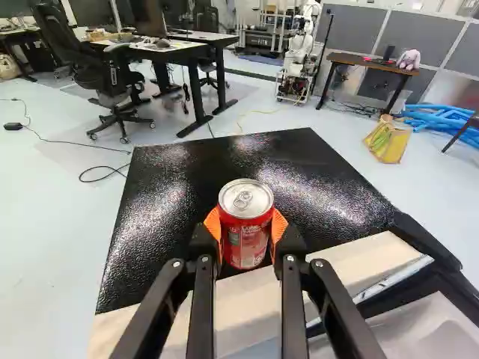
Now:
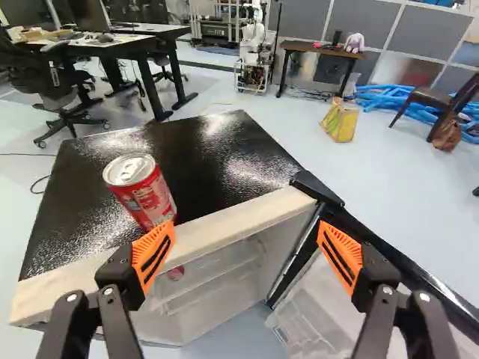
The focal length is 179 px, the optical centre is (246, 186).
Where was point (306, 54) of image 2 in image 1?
[354, 68]
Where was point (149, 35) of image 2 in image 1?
[201, 43]
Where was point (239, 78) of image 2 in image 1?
[280, 87]
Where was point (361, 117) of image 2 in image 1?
[411, 138]
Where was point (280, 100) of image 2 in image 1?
[320, 112]
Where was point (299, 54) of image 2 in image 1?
[346, 67]
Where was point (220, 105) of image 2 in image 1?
[259, 113]
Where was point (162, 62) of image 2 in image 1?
[207, 68]
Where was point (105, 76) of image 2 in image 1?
[154, 78]
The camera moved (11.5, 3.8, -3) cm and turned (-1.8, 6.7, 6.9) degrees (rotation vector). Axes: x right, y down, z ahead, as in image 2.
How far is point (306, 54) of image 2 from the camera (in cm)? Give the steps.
Same point in image 1: (354, 68)
Lens distortion: small
Corrected for the turn = (354, 68) rotated by (1.8, -6.7, -6.9) degrees = (315, 56)
Parallax in x = 315 - 306 = 9 px, too small to triangulate
Estimated depth ≈ 266.8 cm
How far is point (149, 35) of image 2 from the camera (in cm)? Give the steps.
Same point in image 1: (201, 43)
Lens distortion: small
Corrected for the turn = (201, 43) rotated by (1.8, -6.7, -6.9) degrees = (158, 35)
Parallax in x = 158 - 149 = 9 px, too small to triangulate
Estimated depth ≈ 150.6 cm
